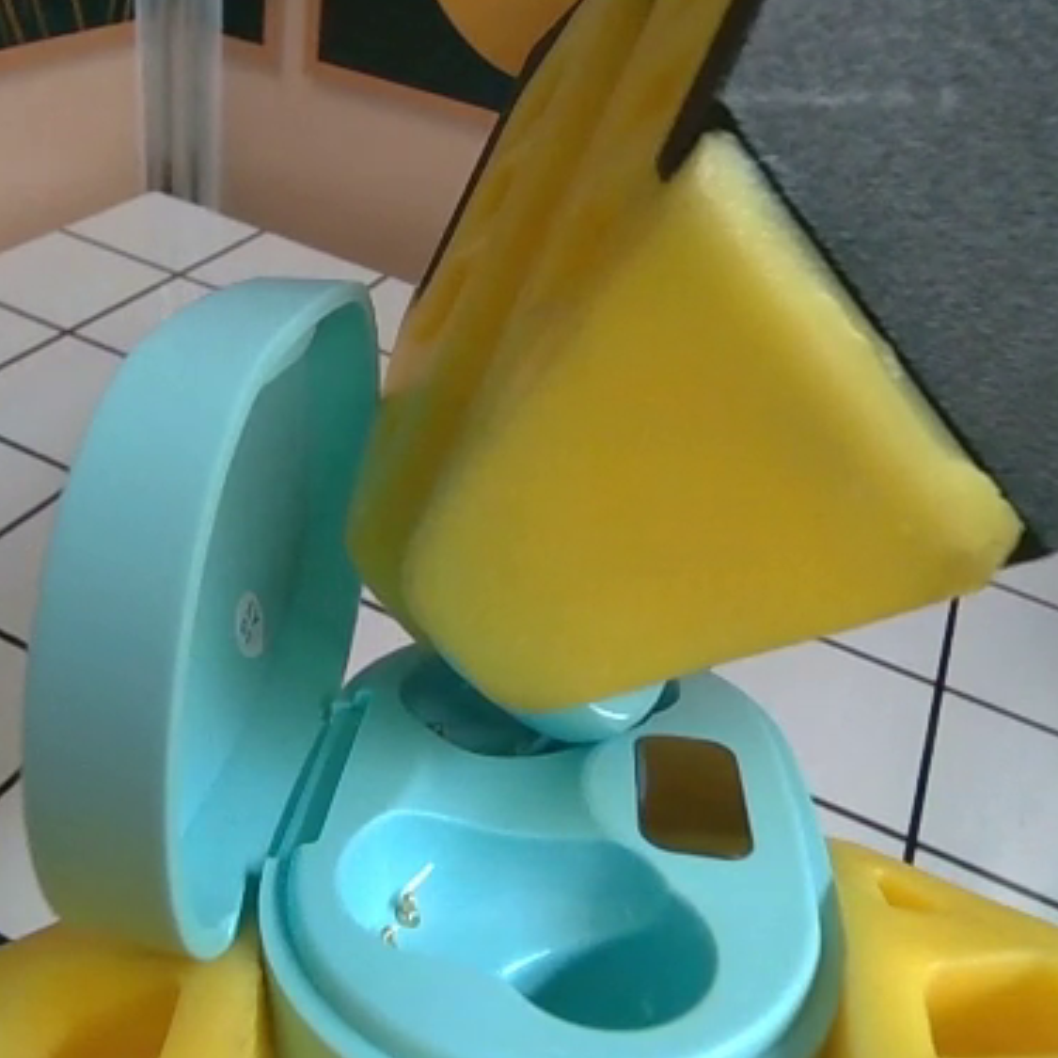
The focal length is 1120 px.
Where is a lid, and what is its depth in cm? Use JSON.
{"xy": [193, 534], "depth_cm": 5.6}
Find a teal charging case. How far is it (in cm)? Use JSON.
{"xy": [557, 957], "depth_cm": 7.3}
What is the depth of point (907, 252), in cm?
6.6
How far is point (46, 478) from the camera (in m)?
0.525
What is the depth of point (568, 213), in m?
0.084
